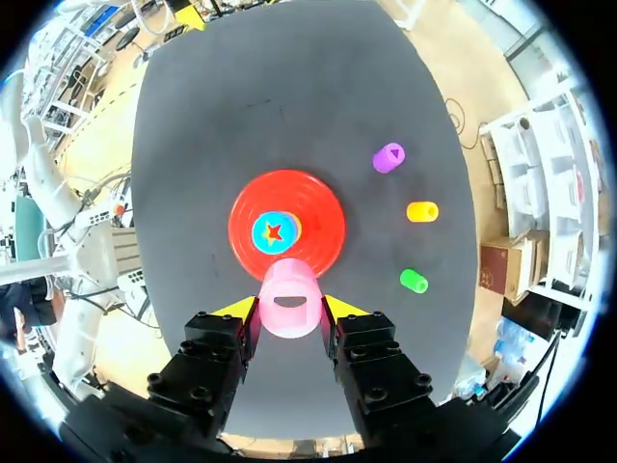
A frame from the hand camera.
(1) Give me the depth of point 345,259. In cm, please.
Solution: It's 30.4 cm away.
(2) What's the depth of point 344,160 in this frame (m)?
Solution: Somewhere near 0.300 m.
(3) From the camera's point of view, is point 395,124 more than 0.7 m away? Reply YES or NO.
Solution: NO
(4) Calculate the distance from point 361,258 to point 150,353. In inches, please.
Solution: I'd say 75.8 in.
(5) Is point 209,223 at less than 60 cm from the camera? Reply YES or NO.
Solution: YES
